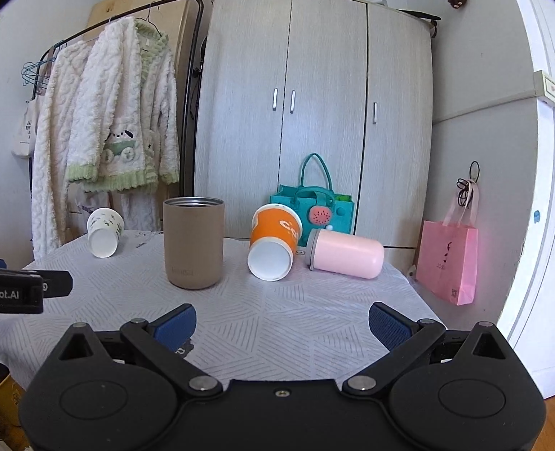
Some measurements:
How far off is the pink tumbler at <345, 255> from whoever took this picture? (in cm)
Looks like 37.7 cm.

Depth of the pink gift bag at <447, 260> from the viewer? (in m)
0.820 m, roughly.

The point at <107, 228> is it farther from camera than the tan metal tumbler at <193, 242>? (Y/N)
Y

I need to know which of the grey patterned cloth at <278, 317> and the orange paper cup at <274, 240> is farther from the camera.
the orange paper cup

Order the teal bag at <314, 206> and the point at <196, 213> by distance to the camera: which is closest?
The closer one is the point at <196, 213>.

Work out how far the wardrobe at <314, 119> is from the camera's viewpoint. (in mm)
Roughly 1045 mm from the viewpoint.

